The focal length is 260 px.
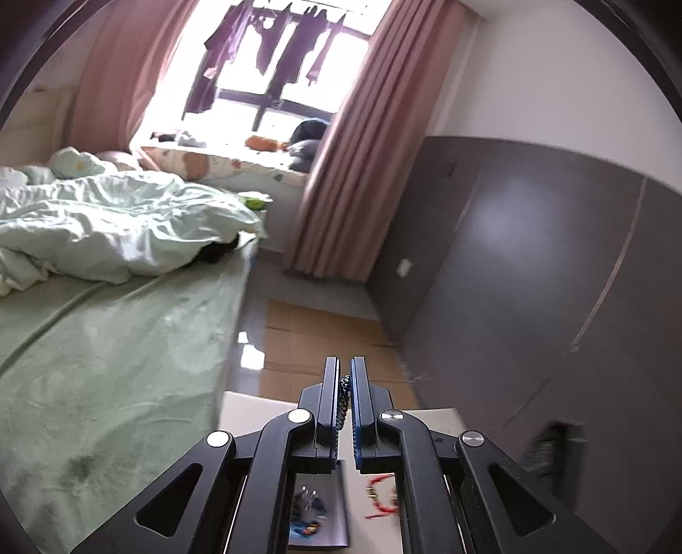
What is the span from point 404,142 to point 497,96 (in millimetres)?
652

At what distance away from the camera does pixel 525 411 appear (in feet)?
1.924

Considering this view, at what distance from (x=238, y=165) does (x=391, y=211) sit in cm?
101.4

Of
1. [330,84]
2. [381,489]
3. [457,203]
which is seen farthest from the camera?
[330,84]

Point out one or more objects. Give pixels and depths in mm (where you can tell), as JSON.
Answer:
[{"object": "dark blue beaded strand", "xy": [344, 398]}, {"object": "white table", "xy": [256, 412], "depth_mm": 345}, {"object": "grey wardrobe", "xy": [533, 255], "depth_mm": 681}, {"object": "red bracelet", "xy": [380, 497]}, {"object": "open box", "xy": [317, 512], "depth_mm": 235}]

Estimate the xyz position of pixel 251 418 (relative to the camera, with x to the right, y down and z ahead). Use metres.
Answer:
(-0.131, 0.175, 0.332)

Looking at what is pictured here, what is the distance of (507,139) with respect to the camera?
2.629 feet

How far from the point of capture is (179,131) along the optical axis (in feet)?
4.814

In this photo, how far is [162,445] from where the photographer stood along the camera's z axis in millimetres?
234

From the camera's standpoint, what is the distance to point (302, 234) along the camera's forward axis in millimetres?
1565

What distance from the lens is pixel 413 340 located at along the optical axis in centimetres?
123.5

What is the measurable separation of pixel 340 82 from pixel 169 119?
1622 mm

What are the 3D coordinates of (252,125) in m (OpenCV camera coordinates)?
(-0.843, -1.585, 1.956)

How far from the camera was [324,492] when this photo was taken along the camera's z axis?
0.266 m

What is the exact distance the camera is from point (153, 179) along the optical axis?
2.671 ft

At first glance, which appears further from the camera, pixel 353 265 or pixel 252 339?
pixel 353 265

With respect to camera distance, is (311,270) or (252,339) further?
(311,270)

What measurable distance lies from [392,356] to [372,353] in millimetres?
113
